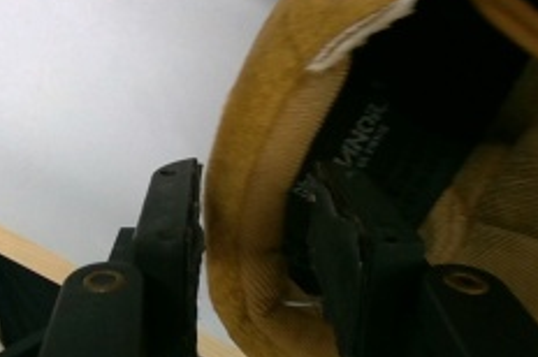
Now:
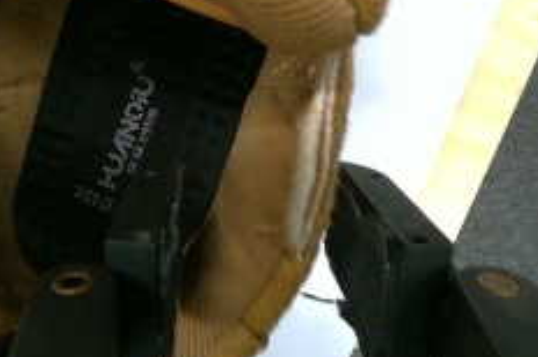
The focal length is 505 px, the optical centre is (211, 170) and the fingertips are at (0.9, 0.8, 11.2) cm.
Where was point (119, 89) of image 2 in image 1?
[354, 102]
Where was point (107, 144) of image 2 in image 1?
[335, 150]
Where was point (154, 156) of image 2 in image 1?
[373, 169]
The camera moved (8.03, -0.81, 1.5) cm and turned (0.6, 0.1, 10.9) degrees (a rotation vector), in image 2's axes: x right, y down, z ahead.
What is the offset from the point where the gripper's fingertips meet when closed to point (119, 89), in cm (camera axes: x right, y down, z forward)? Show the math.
In image 1: (354, 102)
Lens distortion: small
Without the rotation = (354, 102) rotated by (-0.6, -0.1, -10.9) degrees = (338, 82)
Parallax in x = 338 - 119 = 219 px
Pixels from centre = 338 - 211 = 127 px
Depth = (focal length * move right - pixels from centre * move ahead) / parallax = (505 * 8.03 - 127 * 1.5) / 219 = (4055.15 - 190.5) / 219 = 3864.65 / 219 = 17.6 cm
Right of the camera = (x - centre x) * depth / focal length = (119 - 211) * 17.6 / 505 = -3.2 cm
Down from the camera = (y - centre y) * depth / focal length = (89 - 170) * 17.6 / 505 = -2.8 cm
From the fingertips = (right, down, depth) - fingertips = (-3.2, -2.8, 17.6) - (0.9, 0.8, 11.2) = (-4.1, -3.6, 6.4) cm
Between the fingers? no
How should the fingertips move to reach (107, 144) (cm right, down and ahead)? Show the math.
In image 1: (335, 150)
Lens distortion: small
Without the rotation = (335, 150) rotated by (-0.6, -0.1, -10.9) degrees = (328, 132)
Parallax in x = 328 - 107 = 221 px
Pixels from centre = 328 - 211 = 117 px
Depth = (focal length * move right - pixels from centre * move ahead) / parallax = (505 * 8.03 - 117 * 1.5) / 221 = (4055.15 - 175.5) / 221 = 3879.65 / 221 = 17.6 cm
Right of the camera = (x - centre x) * depth / focal length = (107 - 211) * 17.6 / 505 = -3.6 cm
Down from the camera = (y - centre y) * depth / focal length = (144 - 170) * 17.6 / 505 = -0.9 cm
From the fingertips = (right, down, depth) - fingertips = (-3.6, -0.9, 17.6) - (0.9, 0.8, 11.2) = (-4.5, -1.7, 6.4) cm
Between the fingers? no
